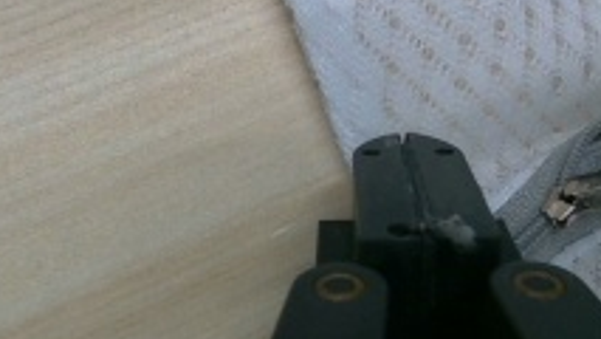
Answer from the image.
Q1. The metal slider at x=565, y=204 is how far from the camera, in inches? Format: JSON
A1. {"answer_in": 3.8}

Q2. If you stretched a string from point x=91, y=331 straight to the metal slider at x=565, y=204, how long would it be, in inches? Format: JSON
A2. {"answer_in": 3.2}

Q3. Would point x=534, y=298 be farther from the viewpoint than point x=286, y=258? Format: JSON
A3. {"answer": false}

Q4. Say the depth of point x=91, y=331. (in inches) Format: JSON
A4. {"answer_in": 4.3}

